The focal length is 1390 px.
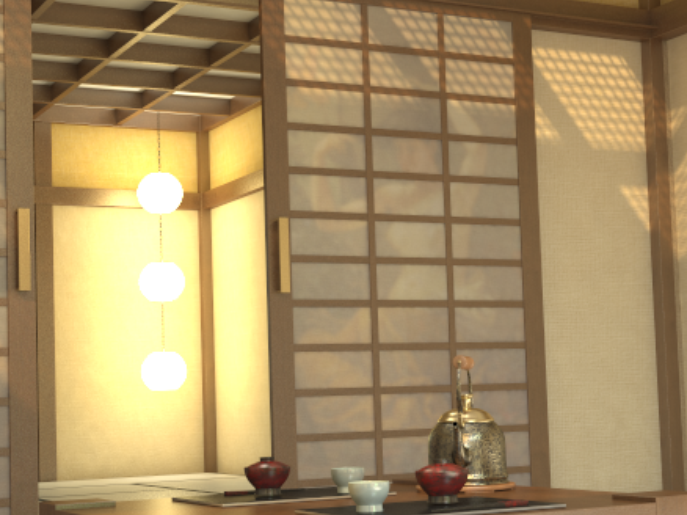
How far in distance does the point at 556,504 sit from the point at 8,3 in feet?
11.4

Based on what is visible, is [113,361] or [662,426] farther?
[113,361]

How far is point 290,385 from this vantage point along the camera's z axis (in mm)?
5547

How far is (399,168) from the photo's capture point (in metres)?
5.89

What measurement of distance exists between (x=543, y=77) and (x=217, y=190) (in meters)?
5.54

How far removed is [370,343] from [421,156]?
33.1 inches

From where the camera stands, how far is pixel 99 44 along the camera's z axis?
941 centimetres

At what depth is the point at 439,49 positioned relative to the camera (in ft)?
19.8

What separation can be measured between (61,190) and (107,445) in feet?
6.88

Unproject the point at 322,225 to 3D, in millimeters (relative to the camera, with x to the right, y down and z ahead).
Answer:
(-86, -131, 5701)

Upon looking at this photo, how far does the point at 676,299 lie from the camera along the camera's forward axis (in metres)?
6.54

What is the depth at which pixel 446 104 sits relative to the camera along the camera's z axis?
603 cm

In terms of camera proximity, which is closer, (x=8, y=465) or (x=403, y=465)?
(x=8, y=465)

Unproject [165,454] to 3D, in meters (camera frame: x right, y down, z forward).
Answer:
(-1.48, 1.64, 11.56)

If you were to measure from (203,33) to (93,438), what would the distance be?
153 inches

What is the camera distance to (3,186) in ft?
16.8

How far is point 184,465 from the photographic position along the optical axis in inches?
458

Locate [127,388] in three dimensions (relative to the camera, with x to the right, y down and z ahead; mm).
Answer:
(-1775, 1080, 11477)

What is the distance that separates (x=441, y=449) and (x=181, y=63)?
7011mm

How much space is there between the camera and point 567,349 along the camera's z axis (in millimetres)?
6307

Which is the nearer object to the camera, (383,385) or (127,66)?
(383,385)

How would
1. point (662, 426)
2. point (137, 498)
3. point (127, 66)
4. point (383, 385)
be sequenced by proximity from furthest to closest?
1. point (127, 66)
2. point (137, 498)
3. point (662, 426)
4. point (383, 385)

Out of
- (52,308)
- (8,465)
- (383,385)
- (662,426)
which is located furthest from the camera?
(52,308)
